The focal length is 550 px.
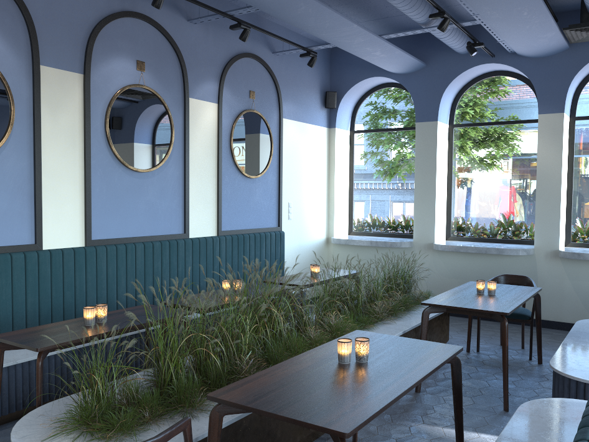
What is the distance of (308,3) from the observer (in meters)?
5.19

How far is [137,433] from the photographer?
2575 millimetres

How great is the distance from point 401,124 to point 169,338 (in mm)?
6288

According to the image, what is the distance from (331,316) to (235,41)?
3738mm

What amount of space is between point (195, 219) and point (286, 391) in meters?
3.95

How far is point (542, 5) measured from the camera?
17.1 feet

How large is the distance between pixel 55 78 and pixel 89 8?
0.76 metres

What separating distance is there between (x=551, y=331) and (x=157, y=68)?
550 cm

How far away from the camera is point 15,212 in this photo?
4447mm

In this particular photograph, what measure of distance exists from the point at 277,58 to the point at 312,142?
1.38 m

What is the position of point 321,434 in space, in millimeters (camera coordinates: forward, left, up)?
(3744, -184, -1453)

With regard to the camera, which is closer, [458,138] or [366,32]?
[366,32]

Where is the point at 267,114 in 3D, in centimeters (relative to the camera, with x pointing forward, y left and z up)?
(722, 35, 139)

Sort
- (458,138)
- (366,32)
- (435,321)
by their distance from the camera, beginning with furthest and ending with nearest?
(458,138) → (366,32) → (435,321)

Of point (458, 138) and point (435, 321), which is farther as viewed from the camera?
point (458, 138)

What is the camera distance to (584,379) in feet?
11.8

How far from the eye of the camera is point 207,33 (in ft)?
20.4

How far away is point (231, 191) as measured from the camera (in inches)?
262

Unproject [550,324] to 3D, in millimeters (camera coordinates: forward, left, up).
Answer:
(6885, -3211, -1296)

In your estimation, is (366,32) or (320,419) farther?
(366,32)

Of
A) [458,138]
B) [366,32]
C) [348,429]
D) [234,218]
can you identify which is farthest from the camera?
[458,138]

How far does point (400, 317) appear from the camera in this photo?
5.28 m

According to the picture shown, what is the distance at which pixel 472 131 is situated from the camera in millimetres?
7853
